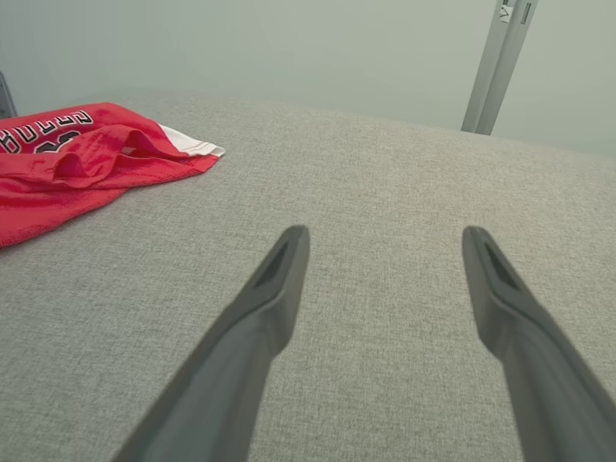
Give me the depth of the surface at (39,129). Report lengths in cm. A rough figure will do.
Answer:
around 28 centimeters
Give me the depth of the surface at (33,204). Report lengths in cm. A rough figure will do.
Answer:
around 25 centimeters
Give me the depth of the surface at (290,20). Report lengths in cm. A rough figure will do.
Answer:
around 64 centimeters
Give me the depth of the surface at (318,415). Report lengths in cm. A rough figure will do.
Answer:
around 17 centimeters
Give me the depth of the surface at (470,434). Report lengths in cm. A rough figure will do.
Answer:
around 16 centimeters
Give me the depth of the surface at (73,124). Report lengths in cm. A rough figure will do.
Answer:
around 29 centimeters
